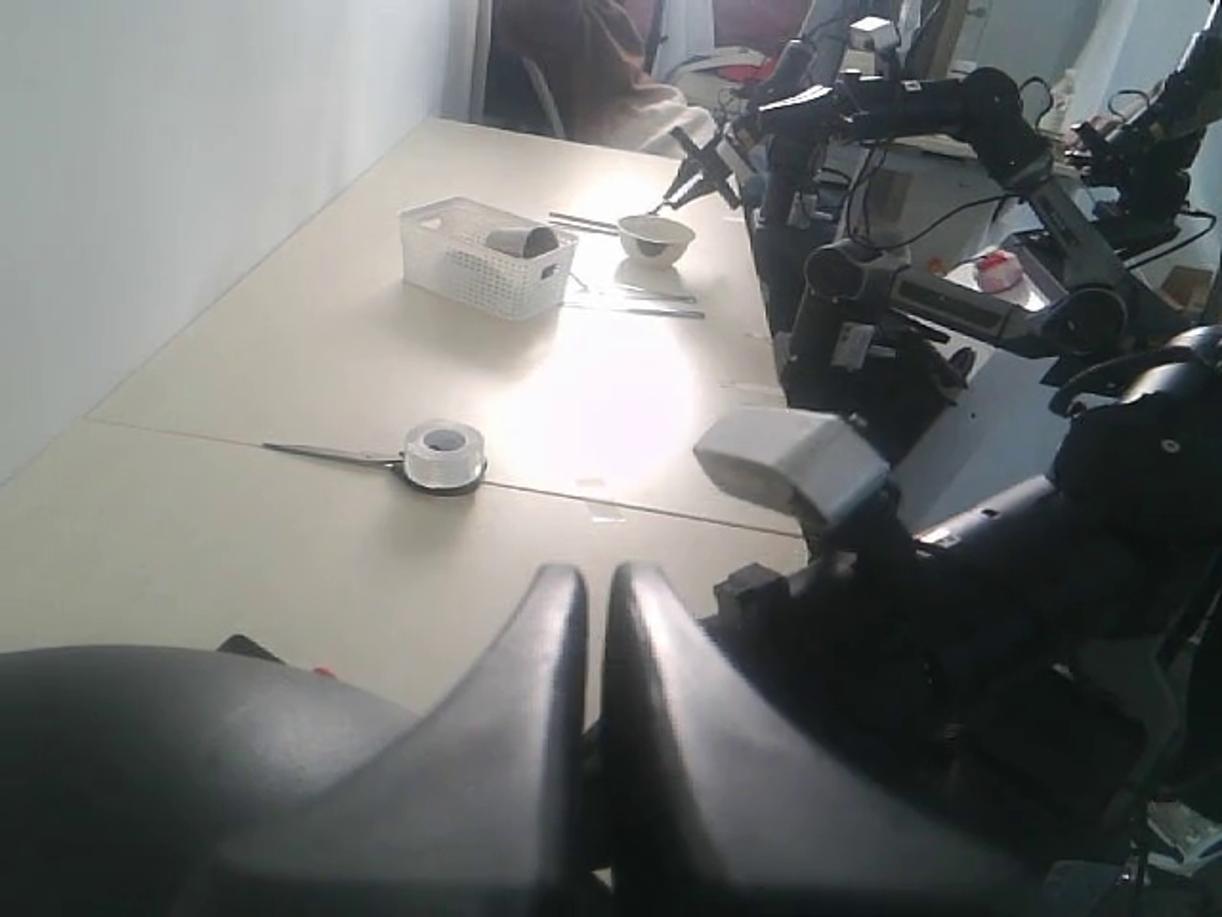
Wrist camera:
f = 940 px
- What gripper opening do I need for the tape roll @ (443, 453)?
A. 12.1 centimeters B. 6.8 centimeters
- B.
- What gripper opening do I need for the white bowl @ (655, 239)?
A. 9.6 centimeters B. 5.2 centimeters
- A.
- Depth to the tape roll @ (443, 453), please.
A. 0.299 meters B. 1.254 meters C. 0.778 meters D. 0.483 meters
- C.
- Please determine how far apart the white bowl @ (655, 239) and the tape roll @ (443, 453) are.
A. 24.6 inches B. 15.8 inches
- A.
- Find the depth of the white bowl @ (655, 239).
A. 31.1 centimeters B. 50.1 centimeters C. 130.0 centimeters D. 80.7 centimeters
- C.
